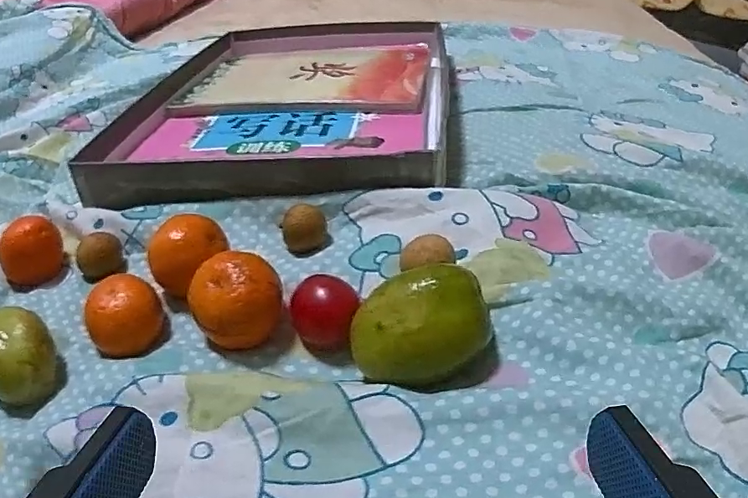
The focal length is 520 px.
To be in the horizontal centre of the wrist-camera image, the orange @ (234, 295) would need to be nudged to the right.
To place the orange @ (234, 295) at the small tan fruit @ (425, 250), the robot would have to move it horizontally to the right in the image.
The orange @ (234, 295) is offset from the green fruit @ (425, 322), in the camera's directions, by 0.07 meters left, 0.01 meters up and 0.02 meters forward.
